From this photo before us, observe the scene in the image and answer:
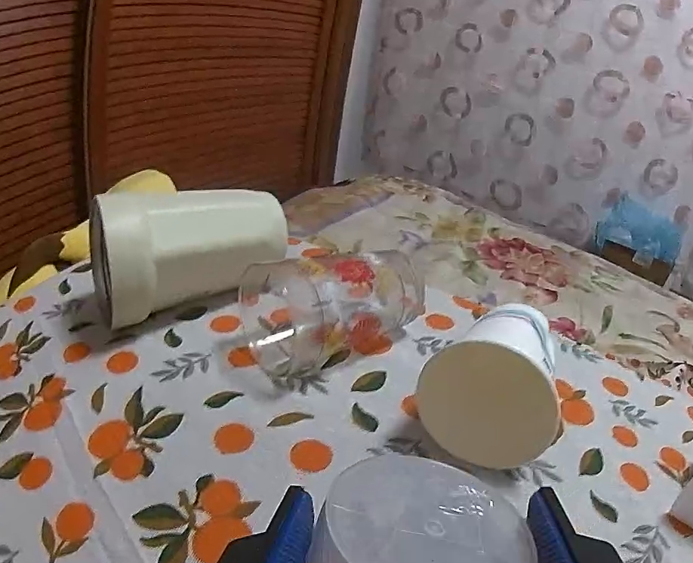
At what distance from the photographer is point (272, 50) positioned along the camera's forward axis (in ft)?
3.62

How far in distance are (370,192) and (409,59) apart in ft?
3.73

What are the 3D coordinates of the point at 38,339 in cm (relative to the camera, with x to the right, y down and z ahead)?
(-22.8, 2.7, 28.5)

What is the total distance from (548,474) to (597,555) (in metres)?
0.16

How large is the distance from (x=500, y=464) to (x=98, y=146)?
0.90m

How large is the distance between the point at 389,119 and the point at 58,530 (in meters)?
2.31

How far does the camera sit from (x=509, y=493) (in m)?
0.20

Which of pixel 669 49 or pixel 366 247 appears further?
pixel 669 49

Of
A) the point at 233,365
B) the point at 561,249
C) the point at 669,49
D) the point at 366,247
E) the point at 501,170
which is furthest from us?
the point at 501,170

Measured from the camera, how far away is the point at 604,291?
1.08 metres

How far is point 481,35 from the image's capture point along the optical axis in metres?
1.86

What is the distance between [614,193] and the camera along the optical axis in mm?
1782

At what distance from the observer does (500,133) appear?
197.8cm

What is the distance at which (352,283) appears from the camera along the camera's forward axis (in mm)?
266

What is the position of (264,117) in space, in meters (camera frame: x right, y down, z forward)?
(-0.226, -0.444, 1.183)

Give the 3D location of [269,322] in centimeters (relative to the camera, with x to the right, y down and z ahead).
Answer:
(-5.0, 2.5, 29.9)

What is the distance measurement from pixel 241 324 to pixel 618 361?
78.9cm

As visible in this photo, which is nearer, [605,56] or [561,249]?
[561,249]

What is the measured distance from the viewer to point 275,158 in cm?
127.7

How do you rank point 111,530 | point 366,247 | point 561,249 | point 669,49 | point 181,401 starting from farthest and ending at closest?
point 669,49 > point 561,249 > point 366,247 > point 181,401 > point 111,530

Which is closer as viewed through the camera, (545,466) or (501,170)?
(545,466)

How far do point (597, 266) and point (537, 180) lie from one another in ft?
2.83

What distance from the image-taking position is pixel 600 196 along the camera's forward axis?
5.970 ft
